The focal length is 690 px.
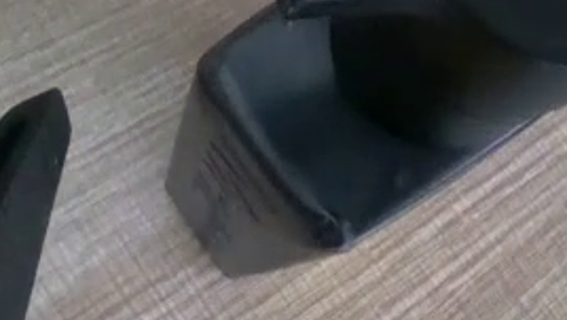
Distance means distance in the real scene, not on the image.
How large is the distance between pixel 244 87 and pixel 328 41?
13 millimetres

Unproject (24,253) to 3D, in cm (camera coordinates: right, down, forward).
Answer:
(-3.7, 1.3, 9.8)

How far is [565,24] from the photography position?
66 millimetres

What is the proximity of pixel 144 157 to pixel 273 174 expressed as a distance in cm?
10.3

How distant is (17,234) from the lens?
0.095m

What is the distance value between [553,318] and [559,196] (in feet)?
0.122

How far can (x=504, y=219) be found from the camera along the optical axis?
20.8 centimetres

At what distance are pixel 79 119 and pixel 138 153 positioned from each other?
0.018m

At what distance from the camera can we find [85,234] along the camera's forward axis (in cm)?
17.8

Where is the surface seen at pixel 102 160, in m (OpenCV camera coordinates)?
(-0.048, 0.000, 0.183)

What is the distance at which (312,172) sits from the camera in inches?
3.51

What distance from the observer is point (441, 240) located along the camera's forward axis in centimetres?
20.1

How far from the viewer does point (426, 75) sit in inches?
3.02

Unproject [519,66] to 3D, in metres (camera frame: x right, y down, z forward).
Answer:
(0.023, -0.009, 0.067)

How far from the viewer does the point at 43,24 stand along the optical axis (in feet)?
0.613

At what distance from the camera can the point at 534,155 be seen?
0.214 meters

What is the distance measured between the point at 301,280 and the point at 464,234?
0.051 metres
